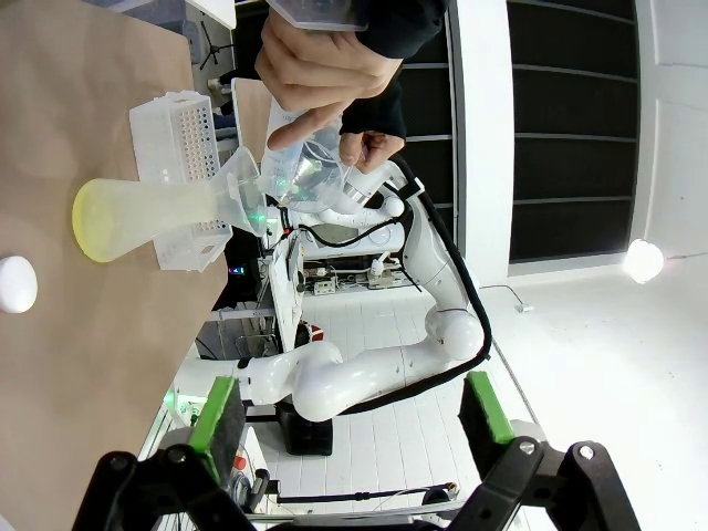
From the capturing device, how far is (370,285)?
518.5 cm

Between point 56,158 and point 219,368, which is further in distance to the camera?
point 219,368

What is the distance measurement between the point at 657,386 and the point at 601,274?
2318mm

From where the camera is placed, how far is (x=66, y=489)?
0.293m

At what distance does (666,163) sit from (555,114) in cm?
167.7

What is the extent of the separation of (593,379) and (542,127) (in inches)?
119.79

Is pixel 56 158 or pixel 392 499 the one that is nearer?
pixel 56 158

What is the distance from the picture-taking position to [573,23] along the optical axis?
376.2 centimetres

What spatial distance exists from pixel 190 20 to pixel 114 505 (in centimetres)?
353.9

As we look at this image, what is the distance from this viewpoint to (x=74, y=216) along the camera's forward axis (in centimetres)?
37.6

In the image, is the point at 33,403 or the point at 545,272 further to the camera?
the point at 545,272

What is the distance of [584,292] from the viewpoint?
4.644 meters

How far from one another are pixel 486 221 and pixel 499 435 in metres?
5.062

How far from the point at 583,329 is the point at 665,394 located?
1.303 meters

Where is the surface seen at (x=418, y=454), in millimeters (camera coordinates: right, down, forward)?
(535, 1443, 2935)

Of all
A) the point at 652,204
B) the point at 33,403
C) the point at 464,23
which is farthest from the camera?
the point at 652,204

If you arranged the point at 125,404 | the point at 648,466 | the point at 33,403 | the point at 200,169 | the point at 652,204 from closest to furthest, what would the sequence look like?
the point at 33,403
the point at 125,404
the point at 200,169
the point at 648,466
the point at 652,204

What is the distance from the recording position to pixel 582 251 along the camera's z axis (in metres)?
5.136

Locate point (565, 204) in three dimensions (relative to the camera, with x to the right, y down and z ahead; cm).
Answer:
(288.6, -92.3, 481.1)

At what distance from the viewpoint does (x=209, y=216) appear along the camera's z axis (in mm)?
417

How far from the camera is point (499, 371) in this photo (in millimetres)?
3658

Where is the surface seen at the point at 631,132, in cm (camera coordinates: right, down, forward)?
(388.0, -194.9, 435.3)

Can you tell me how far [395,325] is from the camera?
4424 millimetres
